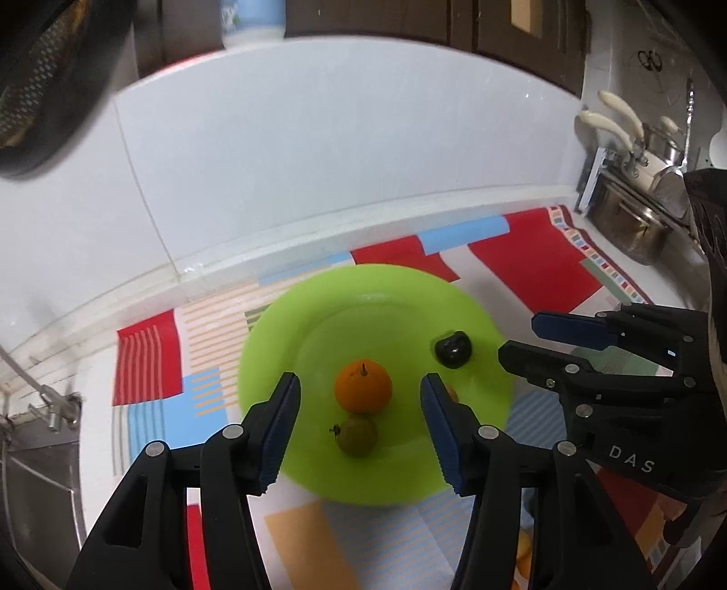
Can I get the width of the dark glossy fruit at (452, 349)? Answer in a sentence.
The estimated width of the dark glossy fruit at (452, 349) is 3.1 cm.
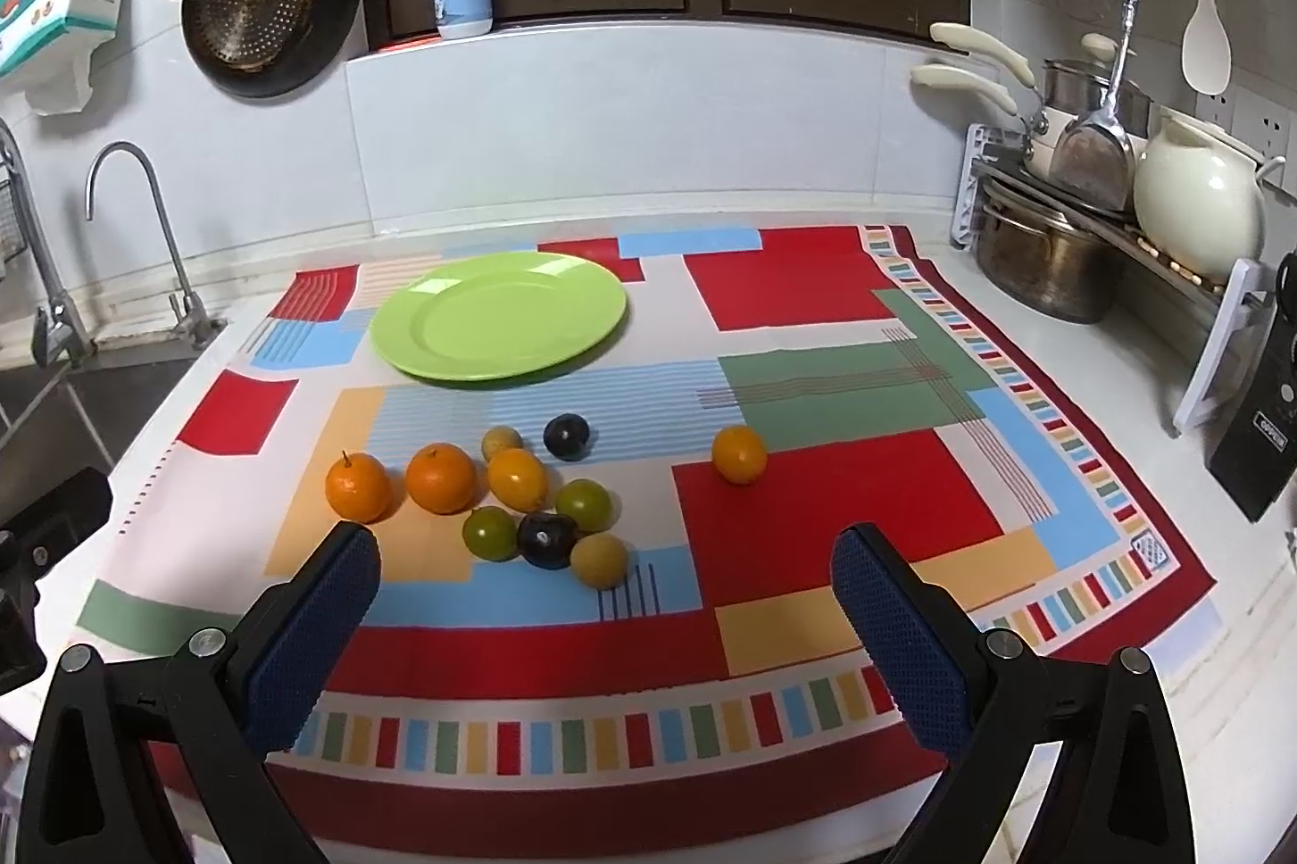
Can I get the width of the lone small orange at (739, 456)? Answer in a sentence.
The estimated width of the lone small orange at (739, 456) is 3.2 cm.
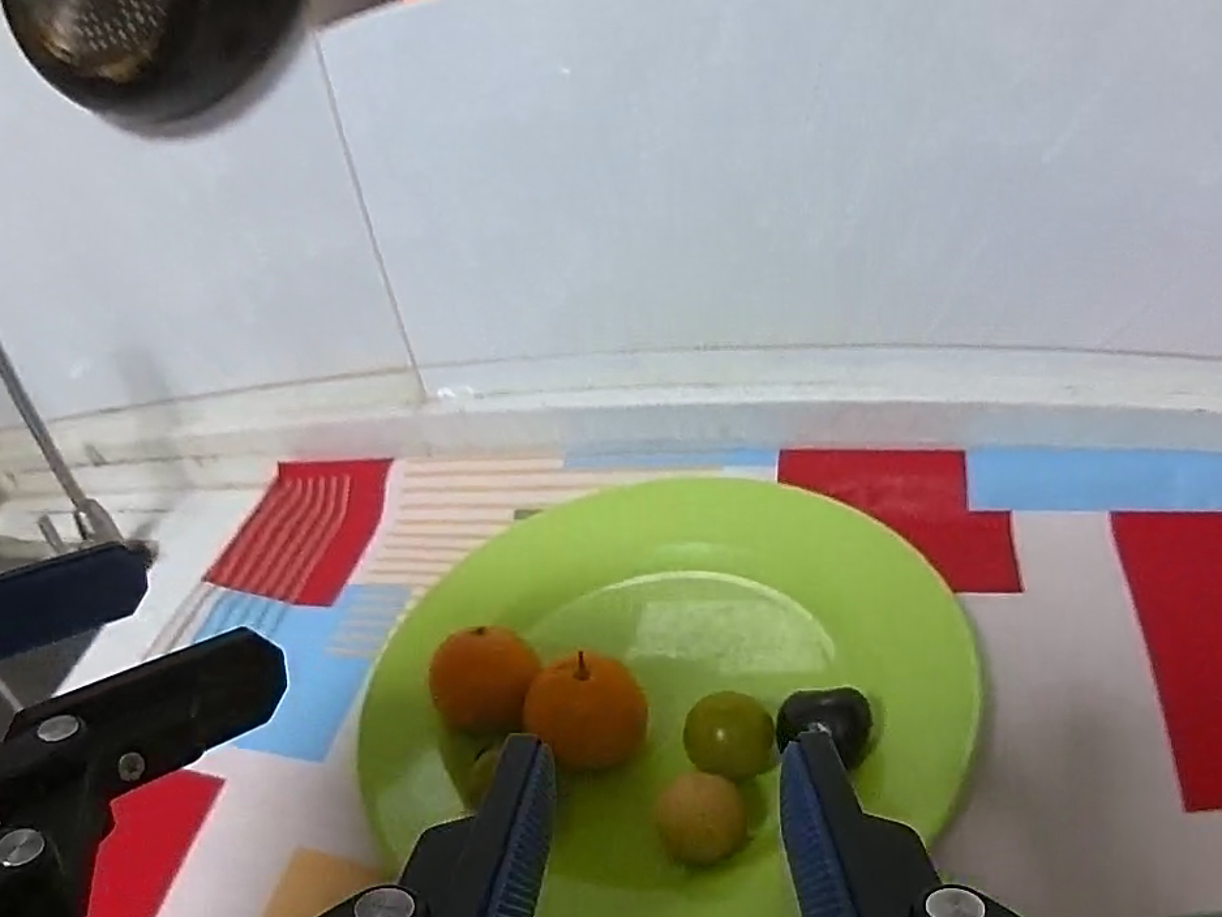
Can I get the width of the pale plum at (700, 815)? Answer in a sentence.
The estimated width of the pale plum at (700, 815) is 2.7 cm.
